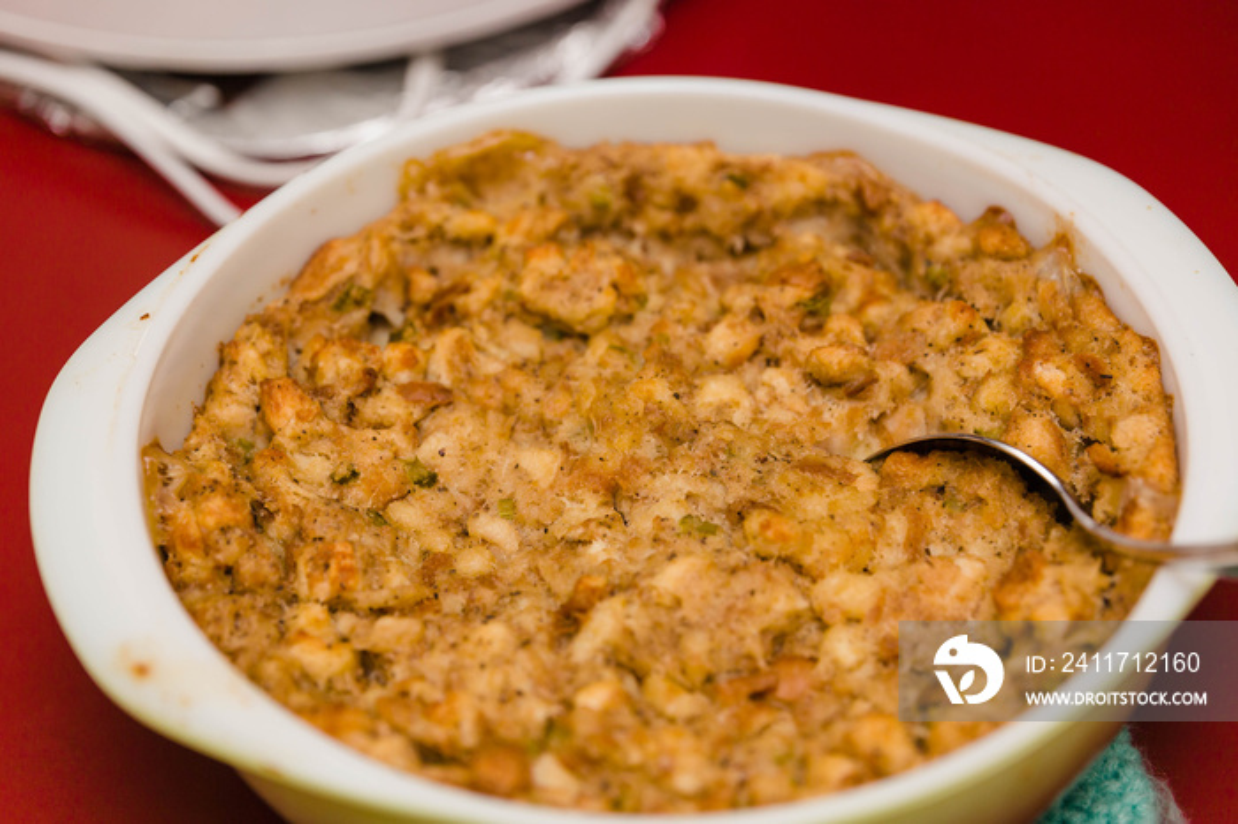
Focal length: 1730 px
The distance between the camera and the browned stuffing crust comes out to 350 millimeters.
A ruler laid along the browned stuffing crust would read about 205 millimeters.
